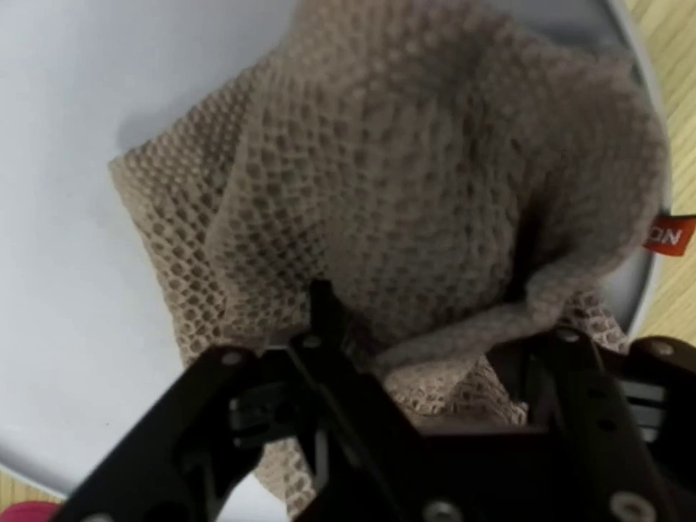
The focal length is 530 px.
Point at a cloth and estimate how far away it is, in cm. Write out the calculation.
Position in the image: (408, 182)
Edge pixels: (154, 138), (628, 254)
Size in the image = sqrt((628 - 154)**2 + (254 - 138)**2) = 488 px
Real size ~ 12.6 cm
Distance = focal length * real size / size in the image = 530 * 12.6 / 488 = 13.7 cm
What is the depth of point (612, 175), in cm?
12.1
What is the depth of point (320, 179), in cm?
13.5
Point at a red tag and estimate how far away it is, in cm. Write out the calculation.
Position in the image: (671, 235)
Edge pixels: (662, 254), (678, 215)
Size in the image = sqrt((678 - 662)**2 + (254 - 215)**2) = 42 px
Real size ~ 1.2 cm
Distance = focal length * real size / size in the image = 530 * 1.2 / 42 = 15.1 cm
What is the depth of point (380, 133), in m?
0.12
